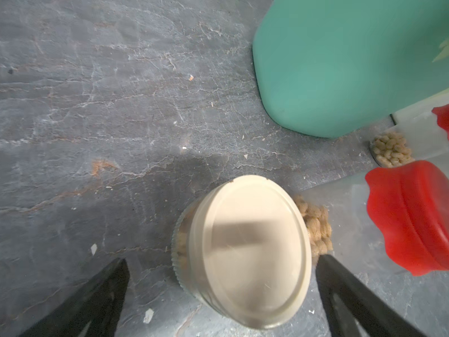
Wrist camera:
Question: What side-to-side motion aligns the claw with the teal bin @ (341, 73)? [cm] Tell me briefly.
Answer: Looks like 12.0cm to the right.

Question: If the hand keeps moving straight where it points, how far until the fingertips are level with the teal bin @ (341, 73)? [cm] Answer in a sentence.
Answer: That'd be 14.0cm.

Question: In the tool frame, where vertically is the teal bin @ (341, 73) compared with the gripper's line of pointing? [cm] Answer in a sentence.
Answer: The teal bin @ (341, 73) is 7.8cm up.

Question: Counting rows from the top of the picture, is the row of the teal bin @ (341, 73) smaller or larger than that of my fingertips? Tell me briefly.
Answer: The row number is smaller for the teal bin @ (341, 73).

